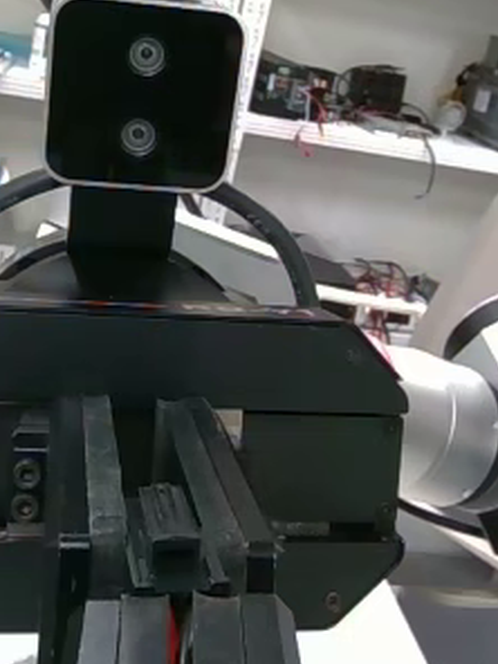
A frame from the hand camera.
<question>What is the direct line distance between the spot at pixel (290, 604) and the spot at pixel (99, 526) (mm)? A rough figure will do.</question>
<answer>84</answer>
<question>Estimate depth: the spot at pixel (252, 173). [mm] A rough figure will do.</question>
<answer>2987</answer>
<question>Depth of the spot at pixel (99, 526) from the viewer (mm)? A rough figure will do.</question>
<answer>127</answer>
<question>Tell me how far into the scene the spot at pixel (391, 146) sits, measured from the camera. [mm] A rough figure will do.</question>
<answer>2824</answer>
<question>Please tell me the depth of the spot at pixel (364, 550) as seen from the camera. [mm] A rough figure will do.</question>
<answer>199</answer>
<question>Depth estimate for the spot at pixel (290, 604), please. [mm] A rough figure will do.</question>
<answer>200</answer>
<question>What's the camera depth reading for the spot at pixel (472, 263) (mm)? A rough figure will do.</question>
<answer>1700</answer>
